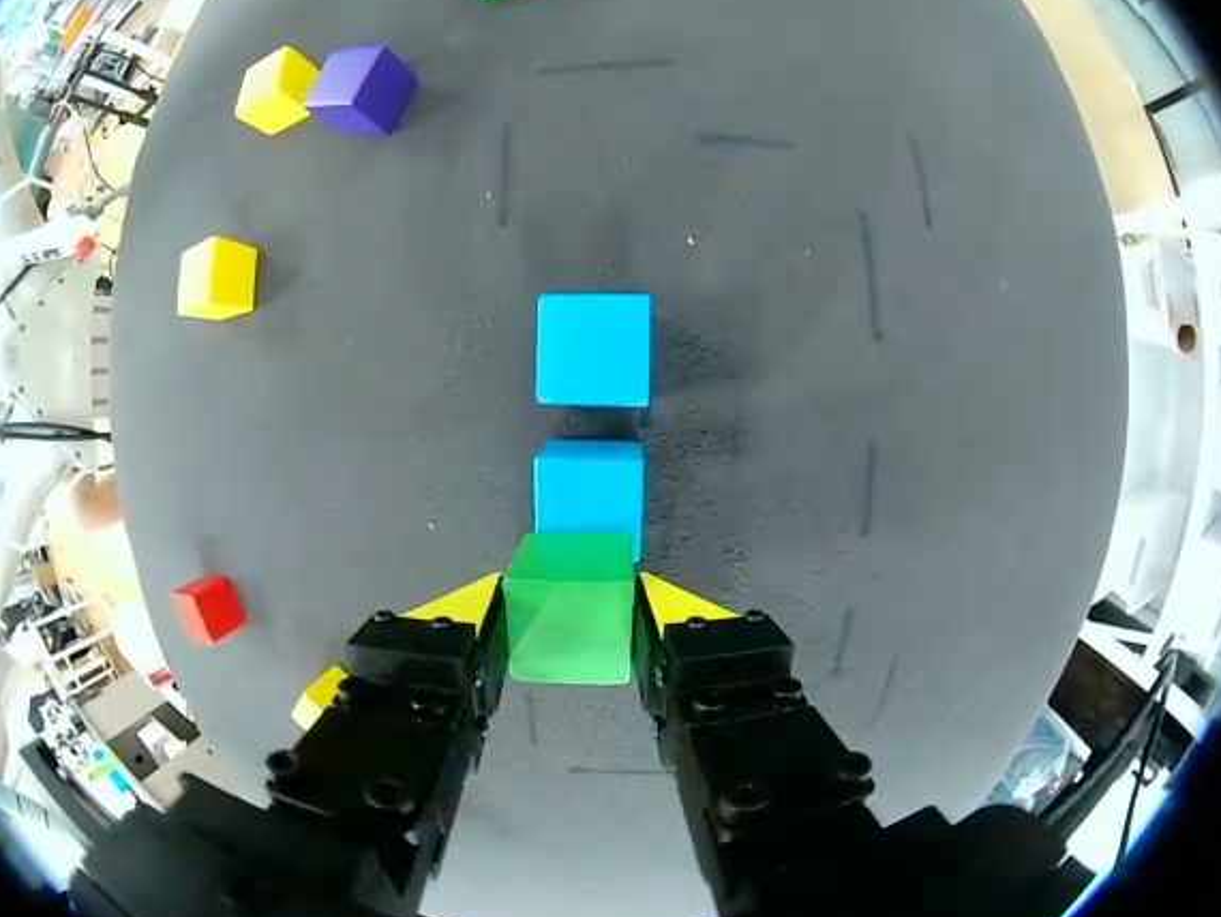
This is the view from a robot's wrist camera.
Interpolating halfway from the blue cube near (594,335) toward the purple cube near (365,86), is the new point to the right or left of where you started?
Options: right | left
left
With zero at the image's left edge, would a horizontal ruler reading at the blue cube near (594,335) exceed one at the yellow cube near (217,281)?
Options: yes | no
yes
